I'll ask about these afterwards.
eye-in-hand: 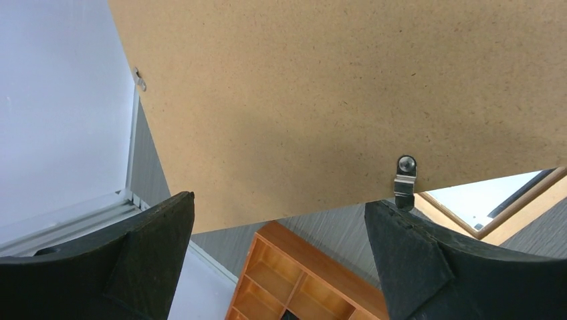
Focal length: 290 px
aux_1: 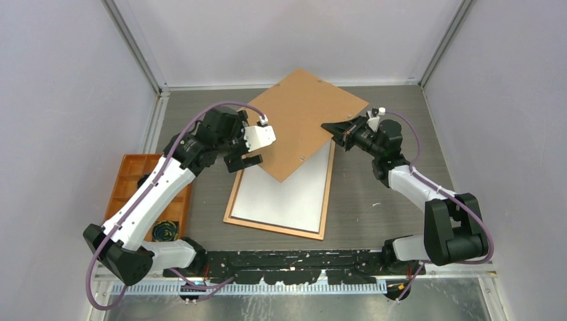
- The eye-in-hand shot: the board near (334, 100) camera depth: 0.122 m
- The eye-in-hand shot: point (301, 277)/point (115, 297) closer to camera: Point (115, 297)
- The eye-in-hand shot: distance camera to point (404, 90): 0.104 m
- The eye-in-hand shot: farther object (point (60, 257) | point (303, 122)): Point (303, 122)
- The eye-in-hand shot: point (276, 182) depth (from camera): 0.154 m
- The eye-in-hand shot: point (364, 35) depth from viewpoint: 0.108 m
